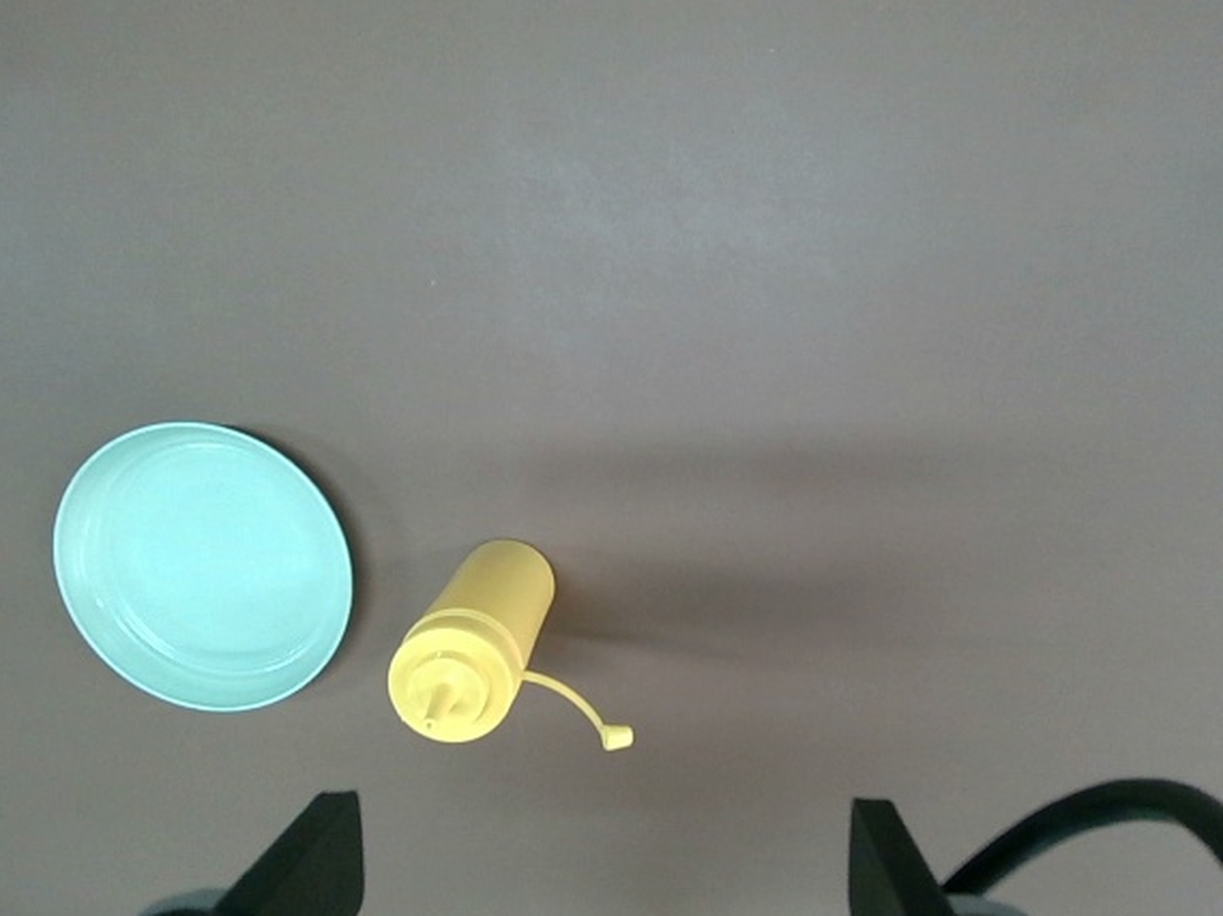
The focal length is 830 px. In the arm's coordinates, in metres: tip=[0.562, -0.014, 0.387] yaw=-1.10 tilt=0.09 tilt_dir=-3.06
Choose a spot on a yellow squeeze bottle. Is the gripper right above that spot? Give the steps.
Yellow squeeze bottle: pixel (455, 676)
Going straight down, the gripper lands at: (666, 485)
Error right in the image ≈ -0.098 m
Error up in the image ≈ -0.064 m
Image right, in the arm's axes = (cos(yaw), sin(yaw)) = (cos(-1.10), sin(-1.10)) = (0.454, -0.891)
Image up, in the arm's axes = (-sin(yaw), cos(yaw)) = (0.891, 0.454)
Move = error right × image right + error up × image up = -0.098 × (0.454, -0.891) + (-0.064) × (0.891, 0.454) = (-0.102, 0.058) m
New position = tip + move = (0.562, -0.014) + (-0.102, 0.058) = (0.460, 0.044) m
Length of the move = √((-0.102)² + 0.058²) = 0.117 m
Lined up (within 0.02 m)? 0.117 ≥ 0.02, so no
